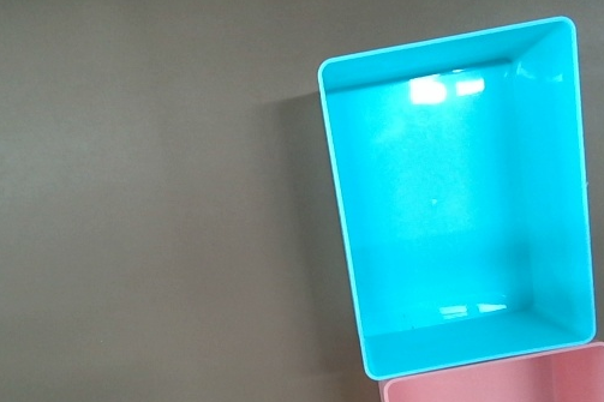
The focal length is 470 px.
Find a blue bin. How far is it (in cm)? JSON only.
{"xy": [455, 131], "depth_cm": 53.3}
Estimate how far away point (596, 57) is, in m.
0.519
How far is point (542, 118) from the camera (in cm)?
48.7
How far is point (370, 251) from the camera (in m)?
0.556
